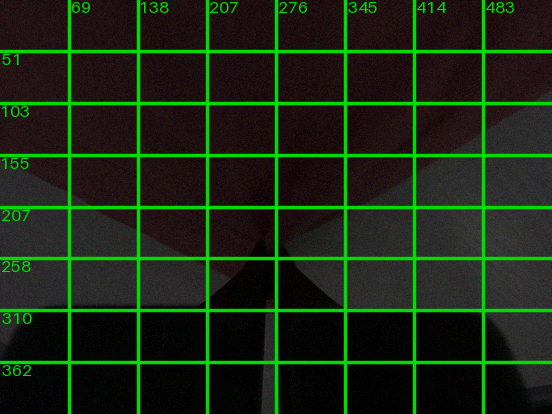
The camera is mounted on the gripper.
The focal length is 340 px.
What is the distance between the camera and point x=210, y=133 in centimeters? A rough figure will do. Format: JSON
{"value_cm": 12}
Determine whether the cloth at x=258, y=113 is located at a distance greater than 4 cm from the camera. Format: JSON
{"value": true}
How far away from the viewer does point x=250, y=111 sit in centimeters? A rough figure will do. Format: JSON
{"value_cm": 11}
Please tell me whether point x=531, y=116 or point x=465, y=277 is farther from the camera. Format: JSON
{"value": "point x=465, y=277"}
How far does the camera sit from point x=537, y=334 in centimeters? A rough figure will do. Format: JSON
{"value_cm": 15}
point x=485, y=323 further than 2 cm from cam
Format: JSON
{"value": true}
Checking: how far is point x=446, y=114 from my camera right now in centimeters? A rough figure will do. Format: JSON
{"value_cm": 9}
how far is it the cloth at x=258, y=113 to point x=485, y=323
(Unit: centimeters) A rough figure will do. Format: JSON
{"value_cm": 9}
